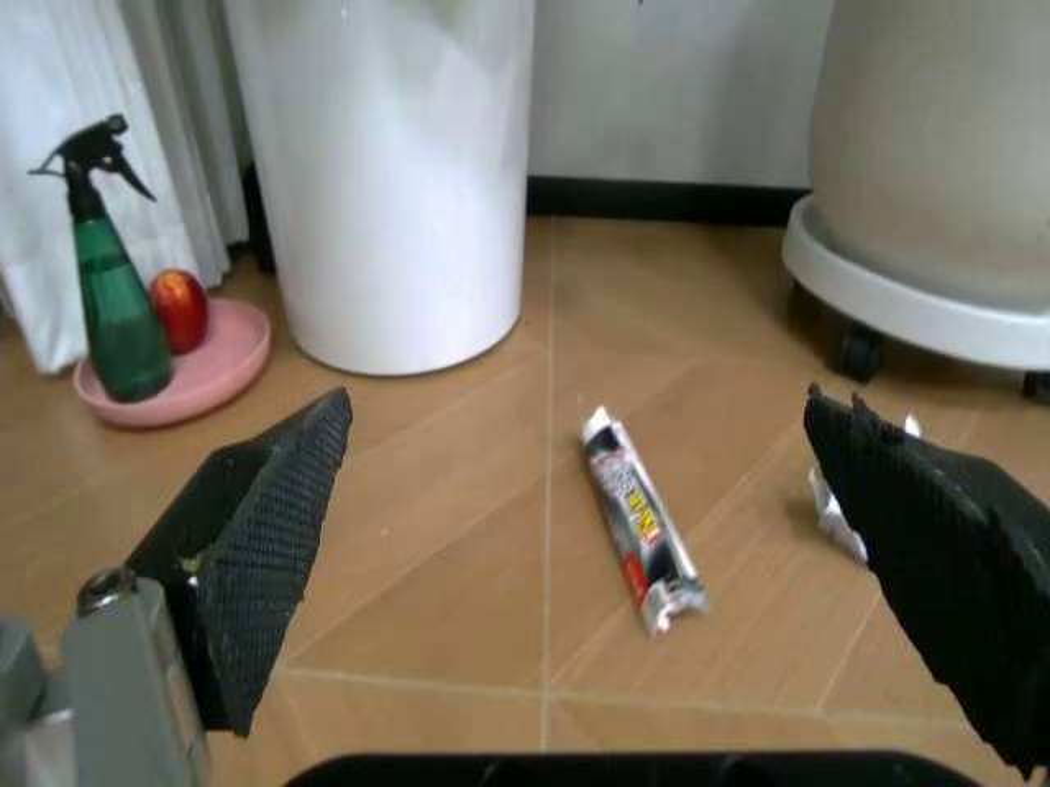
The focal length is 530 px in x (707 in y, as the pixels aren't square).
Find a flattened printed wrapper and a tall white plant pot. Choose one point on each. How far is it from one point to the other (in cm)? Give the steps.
Flattened printed wrapper: at (642, 522), depth ≈ 46.8 cm
Tall white plant pot: at (386, 163), depth ≈ 55.8 cm
Offset across the image ≈ 36.8 cm
Depth offset = 55.8 − 46.8 = 9.0 cm
Total distance = √(offset across the image² + depth offset²) = √(36.8² + 9.0²) = 37.9 cm
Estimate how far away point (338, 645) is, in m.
0.416
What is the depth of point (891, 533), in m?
0.095
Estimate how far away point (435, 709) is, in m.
0.384
